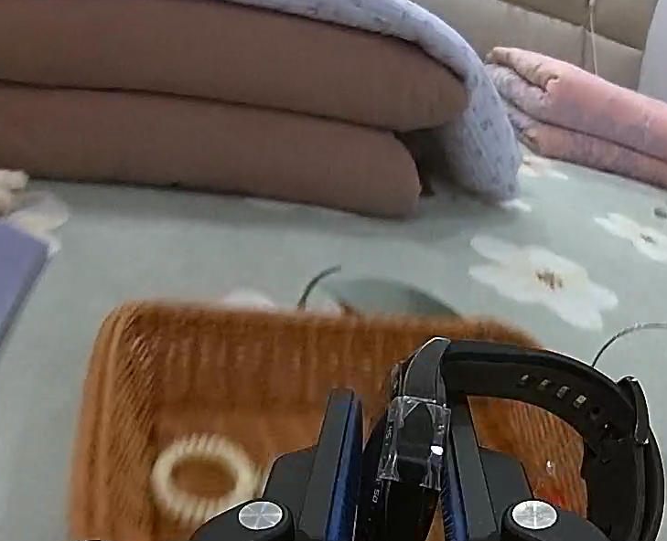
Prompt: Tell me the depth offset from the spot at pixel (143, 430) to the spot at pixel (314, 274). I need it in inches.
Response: about 9.4 in

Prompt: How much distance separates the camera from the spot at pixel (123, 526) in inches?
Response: about 8.5 in

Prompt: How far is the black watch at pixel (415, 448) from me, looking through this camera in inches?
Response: about 3.8 in

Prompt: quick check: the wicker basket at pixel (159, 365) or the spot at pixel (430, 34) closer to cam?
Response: the wicker basket at pixel (159, 365)

